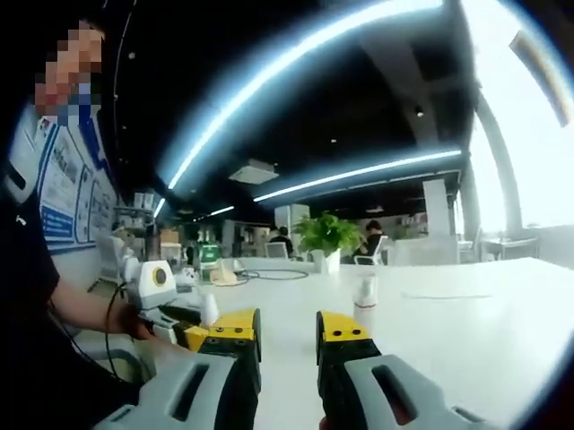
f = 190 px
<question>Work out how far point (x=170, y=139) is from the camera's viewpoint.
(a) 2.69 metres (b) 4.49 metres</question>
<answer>(a) 2.69 metres</answer>
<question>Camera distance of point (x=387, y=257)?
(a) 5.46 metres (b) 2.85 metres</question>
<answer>(b) 2.85 metres</answer>
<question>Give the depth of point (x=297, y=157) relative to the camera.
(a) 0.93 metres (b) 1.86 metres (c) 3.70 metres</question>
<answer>(c) 3.70 metres</answer>
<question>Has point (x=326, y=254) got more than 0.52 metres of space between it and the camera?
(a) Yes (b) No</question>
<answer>(a) Yes</answer>
